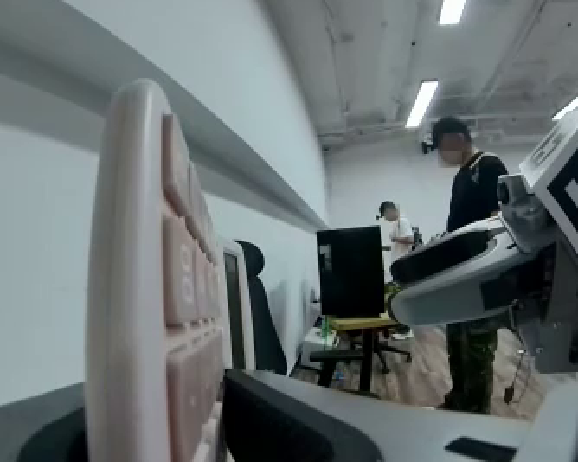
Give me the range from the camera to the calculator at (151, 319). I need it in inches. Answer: Approximately 2 in
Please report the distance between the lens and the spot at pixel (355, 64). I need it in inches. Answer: Approximately 124 in
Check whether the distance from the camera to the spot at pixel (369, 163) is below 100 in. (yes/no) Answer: No
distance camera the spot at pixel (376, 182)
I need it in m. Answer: Approximately 5.11 m
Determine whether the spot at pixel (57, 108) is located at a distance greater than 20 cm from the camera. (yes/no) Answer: Yes
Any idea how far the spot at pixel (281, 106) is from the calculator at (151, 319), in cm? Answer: Approximately 182 cm
